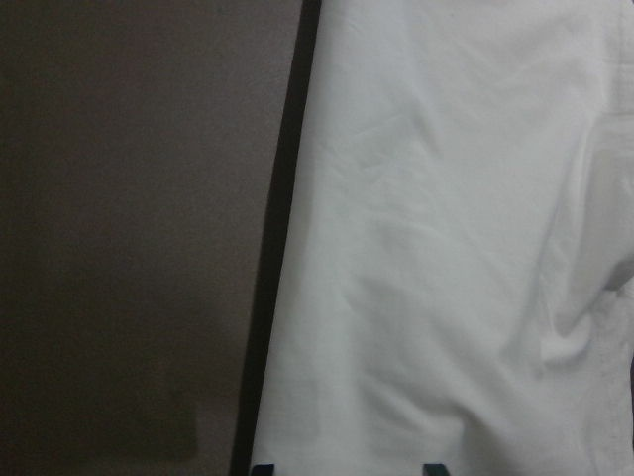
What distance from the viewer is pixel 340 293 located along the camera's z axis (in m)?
0.204

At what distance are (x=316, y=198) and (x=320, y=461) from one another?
4.39 inches

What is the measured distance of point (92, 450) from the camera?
153 millimetres

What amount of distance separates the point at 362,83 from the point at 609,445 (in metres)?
0.305

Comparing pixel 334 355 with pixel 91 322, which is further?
pixel 334 355

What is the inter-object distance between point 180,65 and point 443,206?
14.6 cm

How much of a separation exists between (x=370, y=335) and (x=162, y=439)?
9.3 cm

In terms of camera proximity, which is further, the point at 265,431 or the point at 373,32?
the point at 373,32

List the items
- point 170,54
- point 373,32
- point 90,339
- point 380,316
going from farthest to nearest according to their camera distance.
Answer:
point 373,32
point 380,316
point 170,54
point 90,339

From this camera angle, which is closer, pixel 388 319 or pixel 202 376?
pixel 202 376

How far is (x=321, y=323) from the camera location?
19.9 cm

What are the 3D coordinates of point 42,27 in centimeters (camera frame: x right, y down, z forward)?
(-9.6, -7.4, 16.0)

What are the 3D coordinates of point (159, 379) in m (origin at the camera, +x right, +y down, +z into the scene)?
(-0.057, 0.050, 0.168)

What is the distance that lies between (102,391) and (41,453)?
0.025 meters

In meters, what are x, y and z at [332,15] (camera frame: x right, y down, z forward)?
(0.007, -0.111, 0.226)

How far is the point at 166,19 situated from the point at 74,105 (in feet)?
0.175

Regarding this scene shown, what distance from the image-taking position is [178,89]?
0.606 feet

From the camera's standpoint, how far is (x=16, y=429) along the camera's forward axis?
142mm

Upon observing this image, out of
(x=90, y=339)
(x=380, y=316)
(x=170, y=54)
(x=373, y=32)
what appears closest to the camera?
(x=90, y=339)

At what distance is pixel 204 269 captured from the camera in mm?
182

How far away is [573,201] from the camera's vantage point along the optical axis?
330 millimetres

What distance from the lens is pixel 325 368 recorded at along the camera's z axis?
0.646ft

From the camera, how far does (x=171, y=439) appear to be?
0.167 metres
